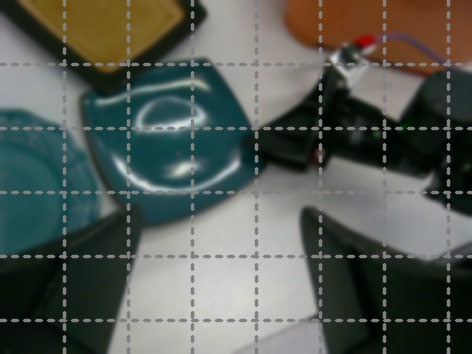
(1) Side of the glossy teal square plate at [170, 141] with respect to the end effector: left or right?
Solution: Left.
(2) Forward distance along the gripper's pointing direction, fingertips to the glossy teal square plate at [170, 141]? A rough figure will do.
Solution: Roughly 168 mm.
